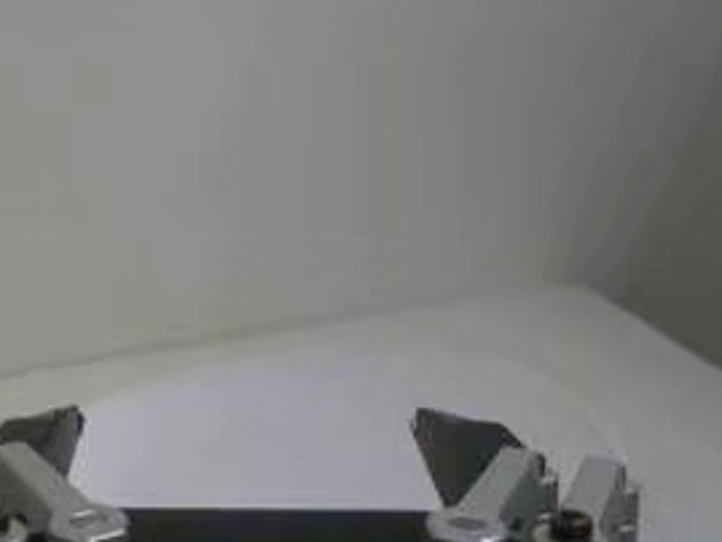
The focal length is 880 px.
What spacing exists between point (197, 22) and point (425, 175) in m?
0.215

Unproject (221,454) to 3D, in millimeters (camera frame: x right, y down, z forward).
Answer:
(-81, 104, 501)

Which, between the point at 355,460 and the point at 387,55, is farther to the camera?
the point at 387,55

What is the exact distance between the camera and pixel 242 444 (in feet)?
1.675

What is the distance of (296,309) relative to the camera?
2.353 feet

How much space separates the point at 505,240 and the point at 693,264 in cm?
15.7

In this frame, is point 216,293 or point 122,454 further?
point 216,293

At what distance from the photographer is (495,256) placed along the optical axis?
738 millimetres

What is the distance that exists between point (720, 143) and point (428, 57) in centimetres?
24.6

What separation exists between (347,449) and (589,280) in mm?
339

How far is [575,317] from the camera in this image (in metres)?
0.657

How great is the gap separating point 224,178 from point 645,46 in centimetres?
34.3

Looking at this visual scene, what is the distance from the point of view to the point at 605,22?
2.323 feet

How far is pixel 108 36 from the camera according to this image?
0.640 metres

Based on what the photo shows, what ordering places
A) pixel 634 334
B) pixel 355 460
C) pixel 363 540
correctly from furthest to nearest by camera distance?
pixel 634 334 → pixel 355 460 → pixel 363 540

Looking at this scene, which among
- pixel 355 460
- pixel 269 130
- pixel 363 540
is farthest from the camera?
pixel 269 130

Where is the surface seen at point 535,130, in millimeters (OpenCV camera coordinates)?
(133, -112, 718)

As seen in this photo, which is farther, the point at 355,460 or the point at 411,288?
the point at 411,288

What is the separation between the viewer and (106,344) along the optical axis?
0.698 m

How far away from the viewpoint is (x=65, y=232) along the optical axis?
67.0 cm

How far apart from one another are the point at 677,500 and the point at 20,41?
20.64 inches

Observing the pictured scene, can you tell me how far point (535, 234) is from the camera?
0.739 meters

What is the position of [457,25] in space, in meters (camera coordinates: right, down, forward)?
(0.072, -0.189, 0.687)
